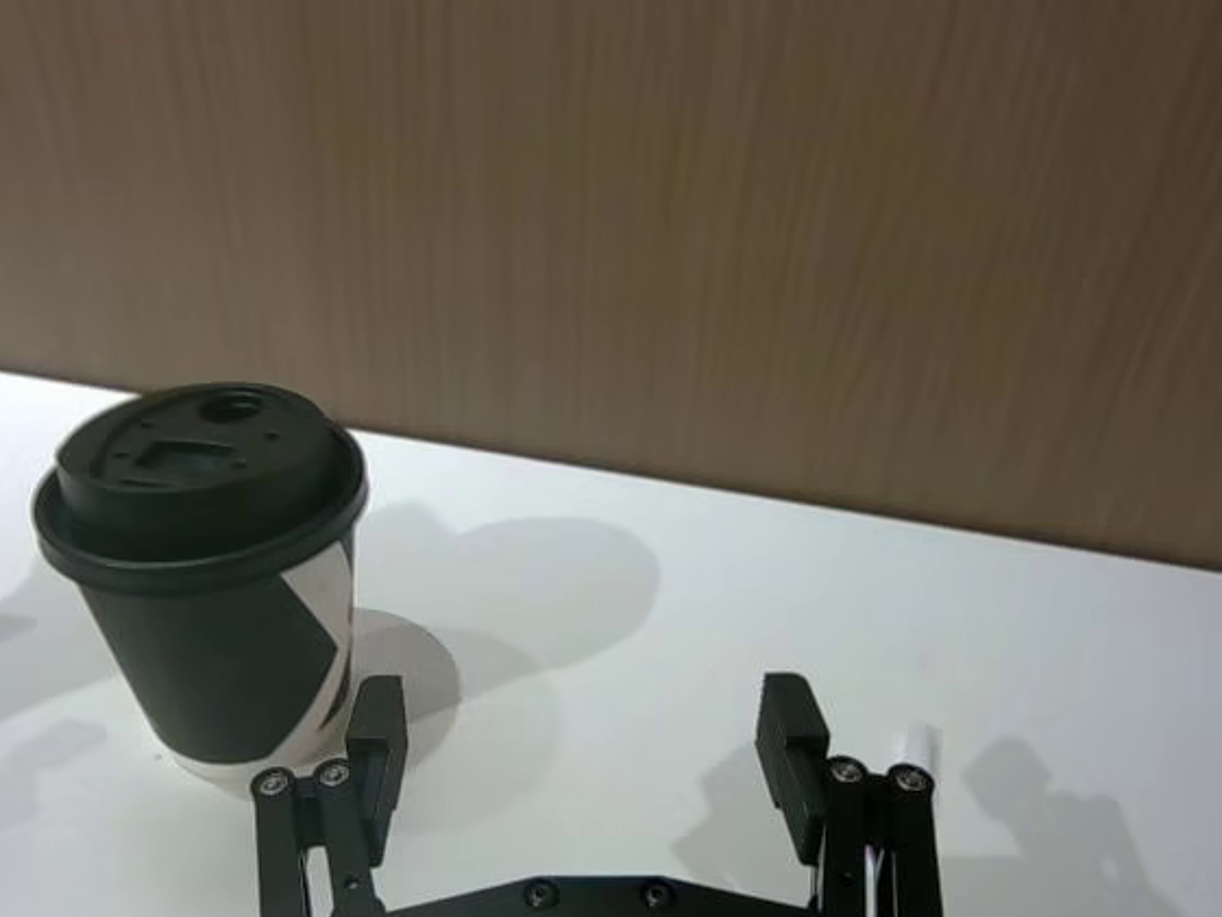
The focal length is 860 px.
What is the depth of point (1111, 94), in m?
0.30
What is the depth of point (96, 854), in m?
0.26
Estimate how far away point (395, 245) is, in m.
0.41
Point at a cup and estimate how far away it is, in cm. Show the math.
Position in the image: (199, 510)
Opposite edges: (110, 647), (365, 485)
Apparent span = sqrt((365 - 110)**2 + (647 - 485)**2) = 302 px
True span ~ 8.4 cm
Depth = focal length * true span / apparent span = 860 * 8.4 / 302 = 23.9 cm
